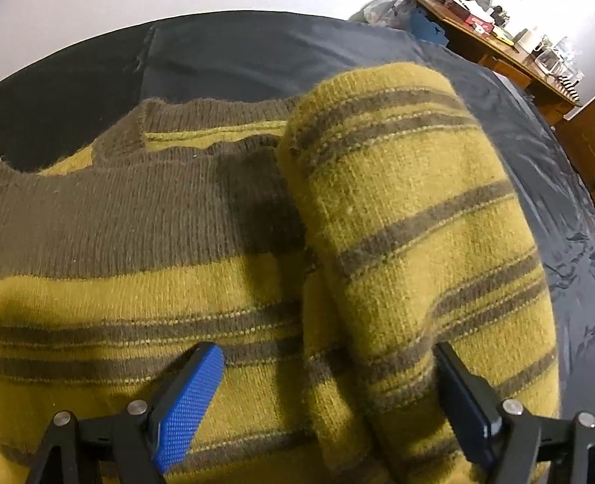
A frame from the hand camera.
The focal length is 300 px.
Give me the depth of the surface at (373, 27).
30.2 centimeters

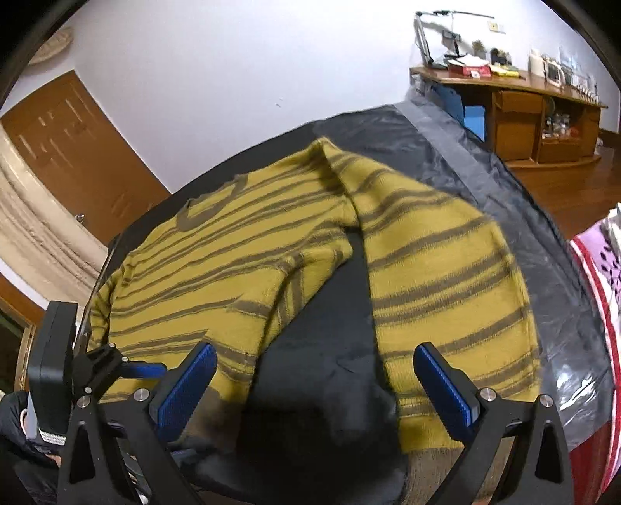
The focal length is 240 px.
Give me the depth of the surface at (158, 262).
43.3 centimeters

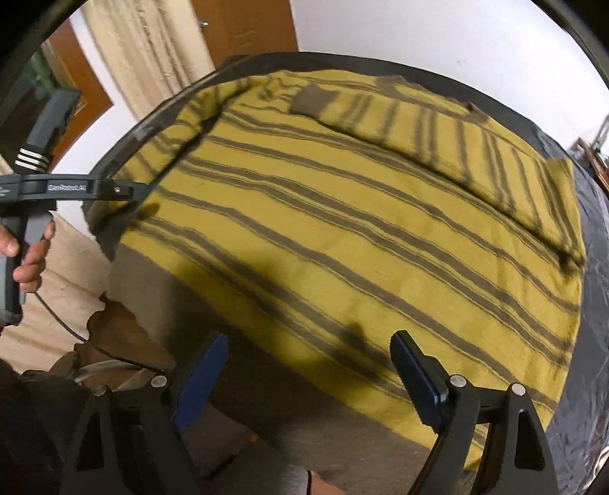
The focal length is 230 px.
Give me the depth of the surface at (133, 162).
26.6 centimeters

